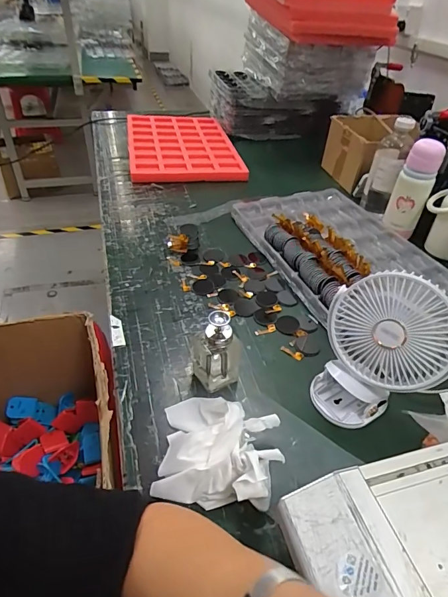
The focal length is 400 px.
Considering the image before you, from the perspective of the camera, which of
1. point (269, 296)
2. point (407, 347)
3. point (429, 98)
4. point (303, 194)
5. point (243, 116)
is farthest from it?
point (243, 116)

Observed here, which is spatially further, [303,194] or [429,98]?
[429,98]

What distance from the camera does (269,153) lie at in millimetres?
1400

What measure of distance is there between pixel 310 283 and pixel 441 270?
0.304 meters

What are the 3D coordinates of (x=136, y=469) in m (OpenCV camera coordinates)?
(-0.105, 0.205, 0.475)

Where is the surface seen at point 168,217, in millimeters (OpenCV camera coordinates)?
(-137, -200, 979)

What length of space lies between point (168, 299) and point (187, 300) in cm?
3.5

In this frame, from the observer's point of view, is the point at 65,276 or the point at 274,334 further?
the point at 65,276

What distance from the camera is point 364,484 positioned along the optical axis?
329 mm

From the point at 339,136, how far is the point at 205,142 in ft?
1.659

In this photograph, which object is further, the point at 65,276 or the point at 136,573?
the point at 65,276

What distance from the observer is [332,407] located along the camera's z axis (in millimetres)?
564

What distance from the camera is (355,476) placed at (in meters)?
0.334

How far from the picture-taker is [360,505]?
12.36 inches

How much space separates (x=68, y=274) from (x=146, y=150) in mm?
1156

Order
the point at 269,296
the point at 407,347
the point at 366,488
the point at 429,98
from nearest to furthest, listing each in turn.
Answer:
the point at 366,488, the point at 407,347, the point at 269,296, the point at 429,98

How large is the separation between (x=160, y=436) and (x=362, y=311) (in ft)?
1.016

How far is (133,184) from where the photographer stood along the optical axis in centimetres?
114.4

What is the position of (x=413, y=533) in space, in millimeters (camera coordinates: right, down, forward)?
(143, 178, 300)

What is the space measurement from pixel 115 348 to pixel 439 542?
0.482 metres

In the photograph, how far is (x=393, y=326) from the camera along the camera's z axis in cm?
49.4

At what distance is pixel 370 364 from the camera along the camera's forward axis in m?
0.530

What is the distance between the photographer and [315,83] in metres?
1.332
